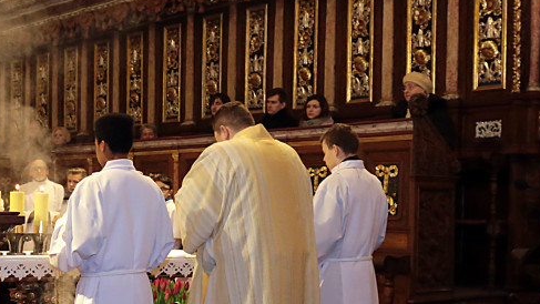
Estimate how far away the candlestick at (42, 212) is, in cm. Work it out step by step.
Edge pixels: (41, 191), (41, 233)
True size: about 26.6 cm
Size in the image = 233 - 191 = 42 px
Focal length: about 1020 px
Depth = focal length * true size / size in the image = 1020 * 26.6 / 42 = 646.0 cm
